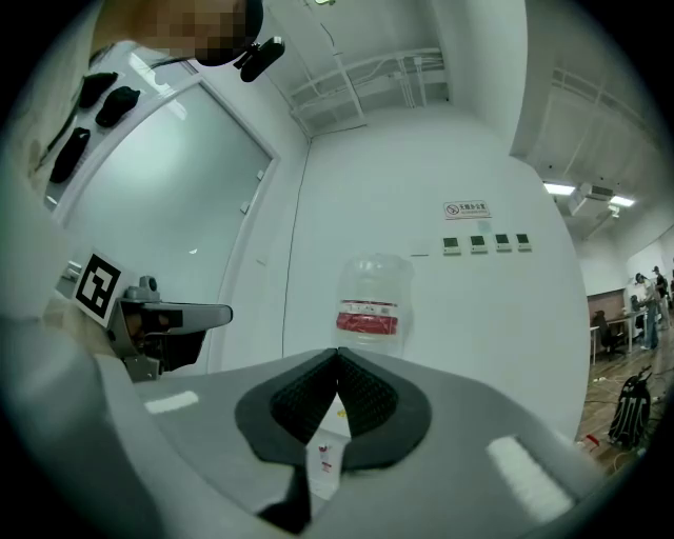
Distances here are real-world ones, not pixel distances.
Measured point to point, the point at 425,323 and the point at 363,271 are 38.5cm apart.
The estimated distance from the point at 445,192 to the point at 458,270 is 48.2cm.
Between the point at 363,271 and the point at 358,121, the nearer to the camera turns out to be the point at 363,271.
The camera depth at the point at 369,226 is 89.7cm.
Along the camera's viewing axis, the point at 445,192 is 77.1cm out.
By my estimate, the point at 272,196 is 118.8cm from the camera.
